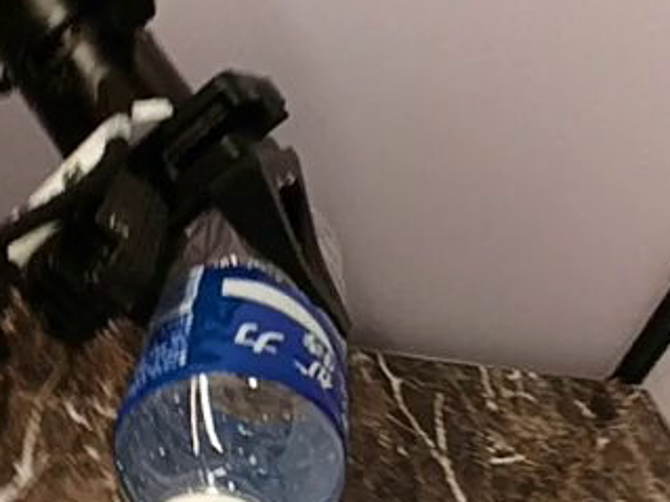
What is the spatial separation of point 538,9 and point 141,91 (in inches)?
17.05

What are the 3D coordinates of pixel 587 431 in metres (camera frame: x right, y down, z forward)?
(0.262, 0.191, 0.706)

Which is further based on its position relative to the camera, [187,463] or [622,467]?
[622,467]

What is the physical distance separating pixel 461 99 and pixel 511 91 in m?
0.047

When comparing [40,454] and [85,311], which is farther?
[40,454]

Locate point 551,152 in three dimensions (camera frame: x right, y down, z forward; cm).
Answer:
(20.5, -9.5, 66.1)

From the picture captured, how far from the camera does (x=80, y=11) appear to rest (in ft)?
0.797

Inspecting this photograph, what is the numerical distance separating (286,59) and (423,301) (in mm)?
301

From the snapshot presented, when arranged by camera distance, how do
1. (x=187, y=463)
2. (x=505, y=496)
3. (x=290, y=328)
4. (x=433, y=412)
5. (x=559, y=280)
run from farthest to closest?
(x=559, y=280) → (x=433, y=412) → (x=505, y=496) → (x=290, y=328) → (x=187, y=463)

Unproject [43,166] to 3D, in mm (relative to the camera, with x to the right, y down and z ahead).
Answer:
(-259, -74, 600)

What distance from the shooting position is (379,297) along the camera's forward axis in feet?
2.396

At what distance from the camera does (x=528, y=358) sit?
2.698ft

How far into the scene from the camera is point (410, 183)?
25.92 inches

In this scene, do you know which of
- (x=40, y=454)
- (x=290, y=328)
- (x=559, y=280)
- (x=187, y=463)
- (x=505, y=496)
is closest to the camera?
(x=187, y=463)

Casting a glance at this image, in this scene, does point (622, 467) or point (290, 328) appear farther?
point (622, 467)

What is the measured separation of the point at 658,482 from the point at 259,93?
2.108ft

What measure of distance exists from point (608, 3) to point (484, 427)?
408 millimetres

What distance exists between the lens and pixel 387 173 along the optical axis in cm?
64.9

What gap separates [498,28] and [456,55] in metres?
0.043

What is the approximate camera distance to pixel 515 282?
2.456 feet

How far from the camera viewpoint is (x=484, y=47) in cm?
58.9

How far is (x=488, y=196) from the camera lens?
679 mm

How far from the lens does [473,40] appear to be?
0.584 m
